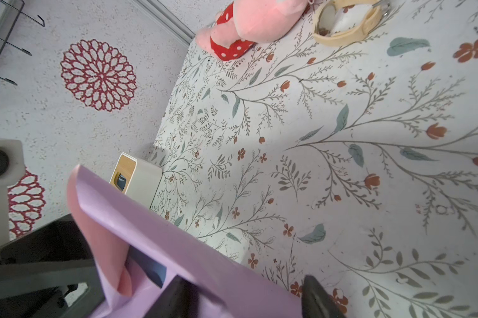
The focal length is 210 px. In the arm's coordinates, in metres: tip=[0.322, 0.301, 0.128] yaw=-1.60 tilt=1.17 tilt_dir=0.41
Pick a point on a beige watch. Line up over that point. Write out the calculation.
Beige watch: pixel (355, 35)
Spot straight below the gripper: (243, 287)
Gap right in the image ~ 0.070 m
Gap up in the image ~ 0.211 m
Image right, in the arm's axes = (cos(yaw), sin(yaw)) = (cos(-1.60), sin(-1.60)) = (-0.029, -1.000)
Image up, in the arm's axes = (-sin(yaw), cos(yaw)) = (1.000, -0.029)
Move = gap right * image right + gap up * image up = 0.070 * (-0.029, -1.000) + 0.211 * (1.000, -0.029) = (0.209, -0.076) m
Target = tip + move = (0.322, 0.301) + (0.209, -0.076) = (0.531, 0.225) m
Length of the move = sqrt(0.209**2 + (-0.076)**2) = 0.222 m
Lined up to begin with (within 0.02 m)? 0.222 >= 0.02, so no
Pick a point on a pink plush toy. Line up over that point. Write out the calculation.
Pink plush toy: pixel (259, 18)
Spot straight below the gripper: (243, 287)
Gap right in the image ~ -0.013 m, after correcting for the viewing angle (in raw pixels, the point is right of the landing spot)
Gap up in the image ~ 0.288 m
Image right, in the arm's axes = (cos(yaw), sin(yaw)) = (cos(-1.60), sin(-1.60)) = (-0.029, -1.000)
Image up, in the arm's axes = (-sin(yaw), cos(yaw)) = (1.000, -0.029)
Move = gap right * image right + gap up * image up = -0.013 * (-0.029, -1.000) + 0.288 * (1.000, -0.029) = (0.288, 0.005) m
Target = tip + move = (0.322, 0.301) + (0.288, 0.005) = (0.610, 0.306) m
Length of the move = sqrt(0.288**2 + 0.005**2) = 0.288 m
Lined up to begin with (within 0.02 m)? 0.288 >= 0.02, so no
